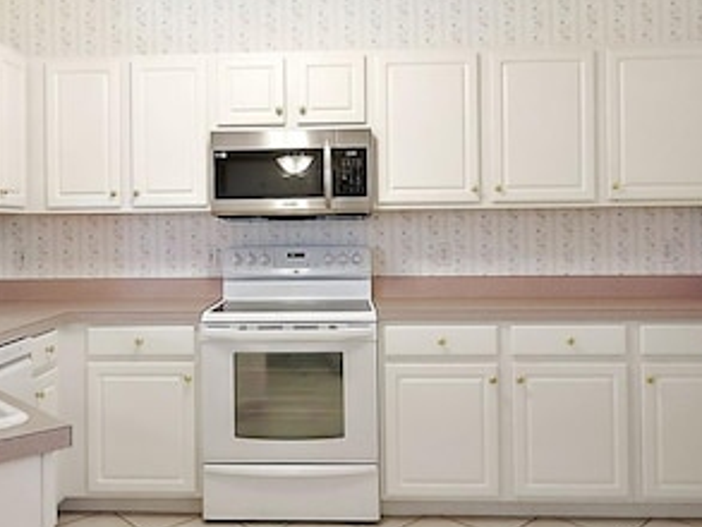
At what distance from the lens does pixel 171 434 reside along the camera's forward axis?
2809mm

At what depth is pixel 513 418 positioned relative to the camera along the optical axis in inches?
112

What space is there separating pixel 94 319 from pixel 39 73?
4.06ft

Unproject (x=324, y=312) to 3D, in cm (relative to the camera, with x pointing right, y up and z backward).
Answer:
(-13, -20, -281)

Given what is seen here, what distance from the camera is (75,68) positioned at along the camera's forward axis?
118 inches

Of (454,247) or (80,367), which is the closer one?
(80,367)

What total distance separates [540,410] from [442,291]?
0.76 meters

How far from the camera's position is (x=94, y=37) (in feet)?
10.8

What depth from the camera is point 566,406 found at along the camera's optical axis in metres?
2.86

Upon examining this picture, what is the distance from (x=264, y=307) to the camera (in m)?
3.09

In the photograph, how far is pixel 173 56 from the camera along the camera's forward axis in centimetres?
300

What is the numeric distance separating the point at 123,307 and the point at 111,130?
0.85 metres

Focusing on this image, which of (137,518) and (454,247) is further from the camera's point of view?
(454,247)

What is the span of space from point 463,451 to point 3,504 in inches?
81.8

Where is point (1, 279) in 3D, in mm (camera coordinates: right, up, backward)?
(-1855, -78, -3338)

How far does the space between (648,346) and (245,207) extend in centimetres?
181

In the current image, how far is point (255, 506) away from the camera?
9.07 feet

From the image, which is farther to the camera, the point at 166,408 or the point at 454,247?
the point at 454,247

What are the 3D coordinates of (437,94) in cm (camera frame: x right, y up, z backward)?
(39, 79, -303)

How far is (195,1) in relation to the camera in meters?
3.29

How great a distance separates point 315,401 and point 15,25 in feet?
8.27
